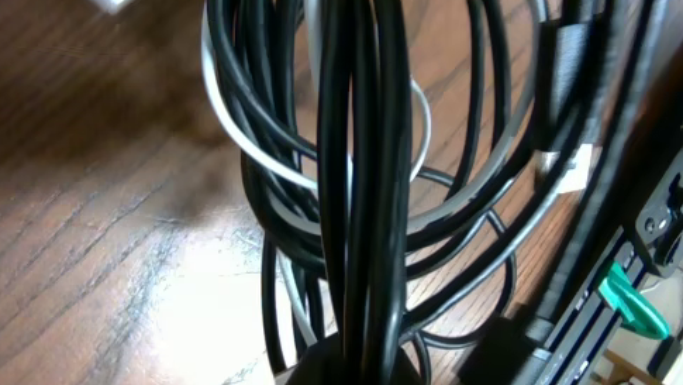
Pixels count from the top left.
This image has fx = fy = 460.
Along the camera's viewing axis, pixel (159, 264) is 178 mm out.
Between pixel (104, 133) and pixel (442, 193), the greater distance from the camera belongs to pixel (442, 193).
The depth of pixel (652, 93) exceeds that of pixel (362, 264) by 233 mm.
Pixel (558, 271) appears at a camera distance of 285 mm.
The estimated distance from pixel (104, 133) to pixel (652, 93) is 336 mm.
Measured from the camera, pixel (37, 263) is 159 mm away.
